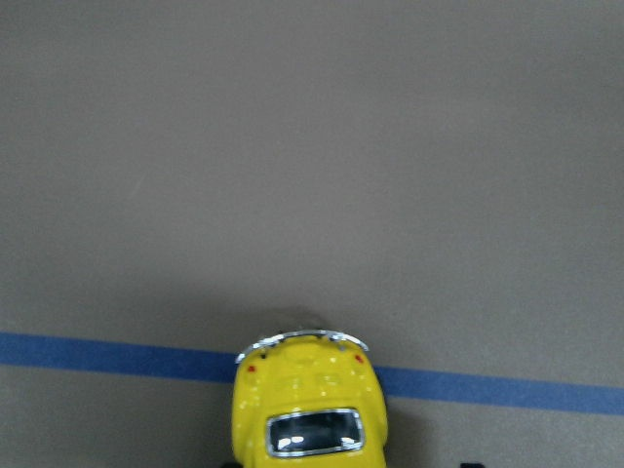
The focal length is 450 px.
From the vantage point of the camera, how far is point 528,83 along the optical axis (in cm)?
17.1

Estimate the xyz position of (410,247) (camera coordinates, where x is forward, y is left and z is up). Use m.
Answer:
(0.163, -0.036, -0.005)

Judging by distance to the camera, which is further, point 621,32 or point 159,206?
point 621,32

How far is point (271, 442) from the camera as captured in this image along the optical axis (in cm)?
12.5

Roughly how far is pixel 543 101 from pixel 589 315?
0.082 m

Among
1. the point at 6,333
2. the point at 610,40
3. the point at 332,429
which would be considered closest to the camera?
the point at 332,429

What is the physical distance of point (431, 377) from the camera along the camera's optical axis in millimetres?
160

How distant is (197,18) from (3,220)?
9.6 cm

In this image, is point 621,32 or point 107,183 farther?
point 621,32

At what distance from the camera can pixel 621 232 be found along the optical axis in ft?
0.559

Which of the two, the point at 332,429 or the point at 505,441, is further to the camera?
the point at 505,441

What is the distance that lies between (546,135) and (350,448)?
133 mm

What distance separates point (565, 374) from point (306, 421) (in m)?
0.102

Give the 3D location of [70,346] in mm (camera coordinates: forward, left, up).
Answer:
(150, 81, -38)

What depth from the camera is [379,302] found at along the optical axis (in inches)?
6.30

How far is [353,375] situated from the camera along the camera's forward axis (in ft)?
0.445

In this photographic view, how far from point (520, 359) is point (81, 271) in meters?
0.157

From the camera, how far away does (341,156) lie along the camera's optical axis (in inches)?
6.36

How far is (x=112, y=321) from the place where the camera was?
0.151m

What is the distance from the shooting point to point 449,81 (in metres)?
0.168

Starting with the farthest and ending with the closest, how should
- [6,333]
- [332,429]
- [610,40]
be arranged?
[610,40] → [6,333] → [332,429]

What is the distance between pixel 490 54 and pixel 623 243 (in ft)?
0.288

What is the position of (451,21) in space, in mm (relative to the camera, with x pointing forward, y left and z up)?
(169, -52, 79)
